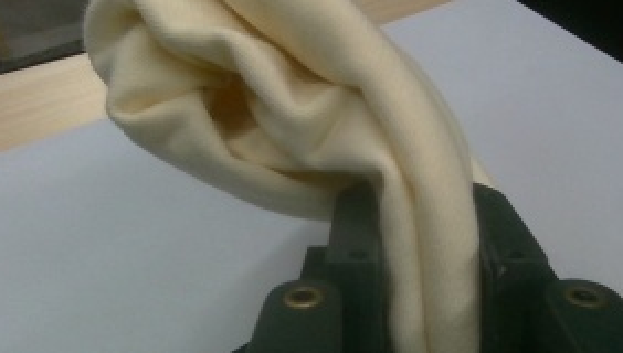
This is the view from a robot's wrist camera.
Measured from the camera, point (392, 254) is 8.1cm away.
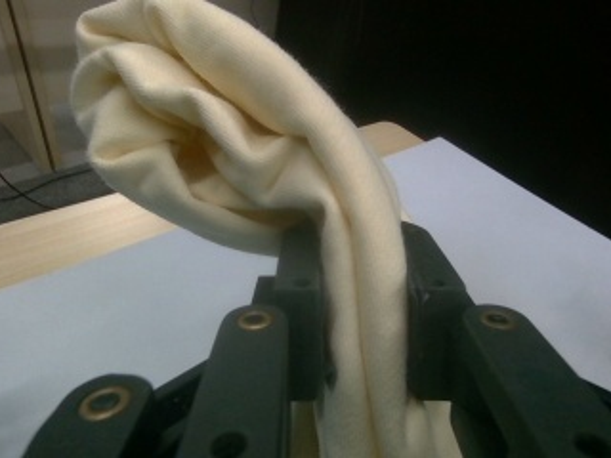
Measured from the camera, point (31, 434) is 25.0cm away.
